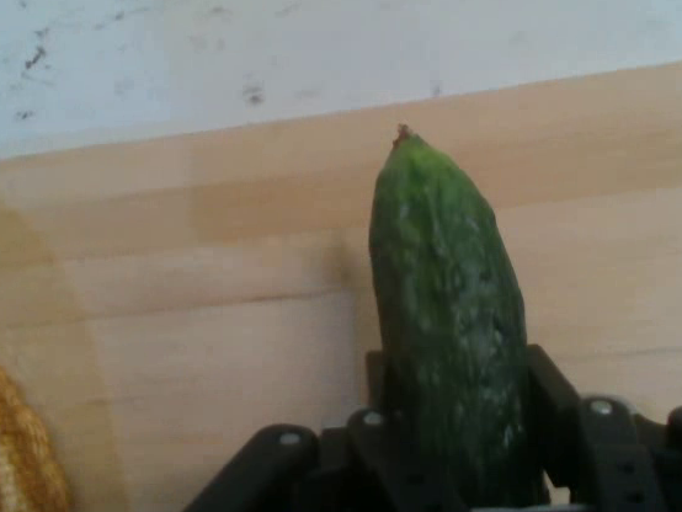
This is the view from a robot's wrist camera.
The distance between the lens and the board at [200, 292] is 28.6 centimeters.
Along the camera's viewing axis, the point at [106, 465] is 27.7 centimeters out.
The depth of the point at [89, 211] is 29.8 centimeters.
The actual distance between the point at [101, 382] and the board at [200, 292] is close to 5.1 centimeters.
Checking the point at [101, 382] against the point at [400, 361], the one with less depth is the point at [400, 361].
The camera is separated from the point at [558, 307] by 27.7 centimeters.
